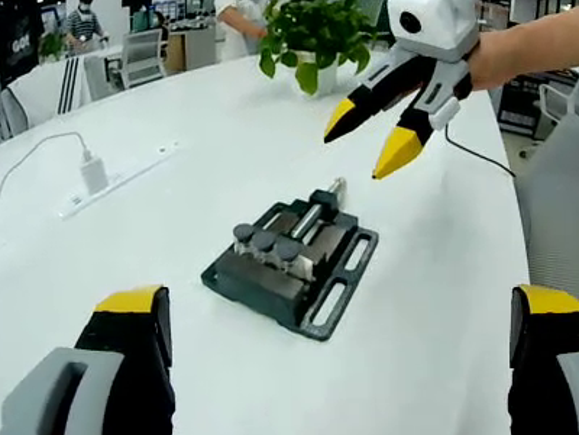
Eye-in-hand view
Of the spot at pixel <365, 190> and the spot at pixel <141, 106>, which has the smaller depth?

spot at pixel <365, 190>

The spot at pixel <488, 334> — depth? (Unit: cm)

22.3

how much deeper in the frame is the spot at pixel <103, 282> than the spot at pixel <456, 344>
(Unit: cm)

6.5

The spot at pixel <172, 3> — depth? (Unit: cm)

492.7

